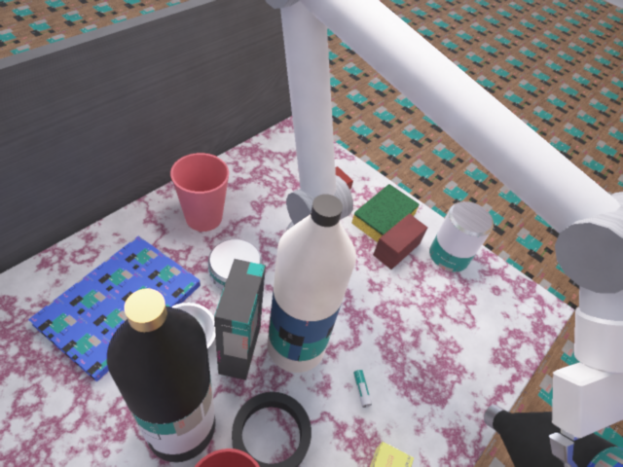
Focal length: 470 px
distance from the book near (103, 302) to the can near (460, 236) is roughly fifty-six centimetres
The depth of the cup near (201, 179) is eighty centimetres.
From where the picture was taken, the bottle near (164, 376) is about forty centimetres away.
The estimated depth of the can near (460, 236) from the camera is seventy-five centimetres.
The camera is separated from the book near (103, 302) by sixty-nine centimetres.
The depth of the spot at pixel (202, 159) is seventy-eight centimetres.
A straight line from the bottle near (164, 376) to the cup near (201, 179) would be forty-six centimetres long.
